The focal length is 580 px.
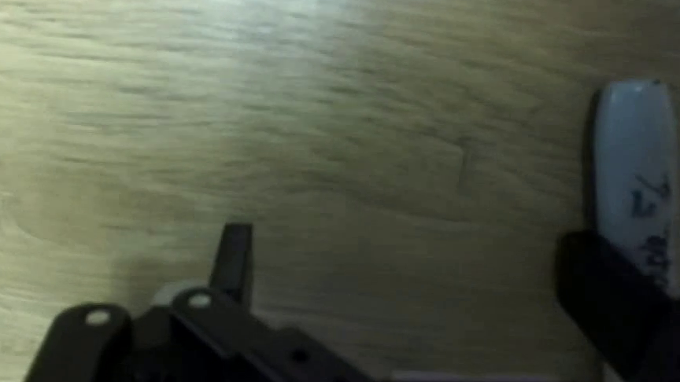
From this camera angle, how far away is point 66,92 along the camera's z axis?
148 mm

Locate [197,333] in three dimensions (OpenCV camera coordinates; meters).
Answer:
(-0.026, 0.026, 0.104)

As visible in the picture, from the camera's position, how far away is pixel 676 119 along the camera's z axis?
0.559 ft

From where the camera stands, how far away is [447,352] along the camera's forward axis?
182 mm

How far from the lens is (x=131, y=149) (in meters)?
0.154

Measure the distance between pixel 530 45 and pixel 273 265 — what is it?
0.093 meters

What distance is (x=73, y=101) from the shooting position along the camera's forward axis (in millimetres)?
149

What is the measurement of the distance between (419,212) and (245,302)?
62mm

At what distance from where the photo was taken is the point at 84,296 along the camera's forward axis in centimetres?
16.3

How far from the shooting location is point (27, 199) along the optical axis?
0.154 meters

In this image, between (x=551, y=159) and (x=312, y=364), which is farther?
(x=551, y=159)

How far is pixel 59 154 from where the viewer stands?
152 mm

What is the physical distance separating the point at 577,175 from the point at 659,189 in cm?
2.3

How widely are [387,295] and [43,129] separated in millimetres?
108

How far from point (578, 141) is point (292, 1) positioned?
88 millimetres

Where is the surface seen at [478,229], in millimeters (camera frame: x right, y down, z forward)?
(40, 11, 172)

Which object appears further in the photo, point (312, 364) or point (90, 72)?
point (90, 72)

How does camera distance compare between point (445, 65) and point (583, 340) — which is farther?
point (583, 340)

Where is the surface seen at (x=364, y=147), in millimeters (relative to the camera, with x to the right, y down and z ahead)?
(7, -12, 162)

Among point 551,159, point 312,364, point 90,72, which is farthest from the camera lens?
point 551,159

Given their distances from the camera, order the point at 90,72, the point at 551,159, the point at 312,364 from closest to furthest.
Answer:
the point at 312,364 → the point at 90,72 → the point at 551,159

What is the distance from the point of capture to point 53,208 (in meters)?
0.155

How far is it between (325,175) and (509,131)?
0.172 ft
